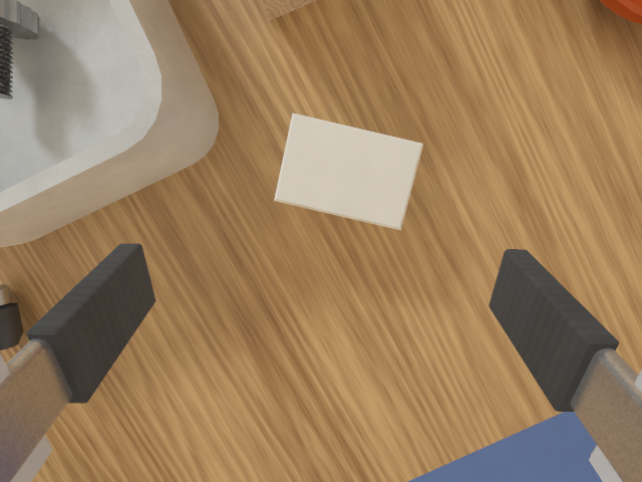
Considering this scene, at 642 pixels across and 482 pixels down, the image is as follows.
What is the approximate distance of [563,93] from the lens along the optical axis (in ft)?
0.691

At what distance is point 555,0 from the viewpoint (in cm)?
20.4

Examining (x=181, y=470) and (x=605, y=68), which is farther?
(x=181, y=470)

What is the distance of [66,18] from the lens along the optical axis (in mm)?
211

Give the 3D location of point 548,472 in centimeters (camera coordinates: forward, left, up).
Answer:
(103.0, -65.0, -66.2)

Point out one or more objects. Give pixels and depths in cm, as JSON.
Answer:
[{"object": "block", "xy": [347, 172], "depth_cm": 17.9}]

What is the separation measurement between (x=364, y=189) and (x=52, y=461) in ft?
0.945

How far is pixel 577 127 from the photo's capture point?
21.3 centimetres

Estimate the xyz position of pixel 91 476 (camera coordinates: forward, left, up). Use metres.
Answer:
(0.255, 0.162, -0.166)

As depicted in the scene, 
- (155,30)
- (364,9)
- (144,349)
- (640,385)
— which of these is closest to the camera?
(640,385)

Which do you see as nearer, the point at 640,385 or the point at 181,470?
the point at 640,385

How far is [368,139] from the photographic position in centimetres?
17.6

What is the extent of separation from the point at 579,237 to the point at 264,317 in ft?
0.667

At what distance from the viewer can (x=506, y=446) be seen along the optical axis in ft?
3.356

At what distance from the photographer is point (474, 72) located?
211 mm

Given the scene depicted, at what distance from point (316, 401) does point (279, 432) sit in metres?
0.034

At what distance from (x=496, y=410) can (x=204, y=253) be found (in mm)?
217

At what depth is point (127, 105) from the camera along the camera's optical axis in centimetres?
21.6
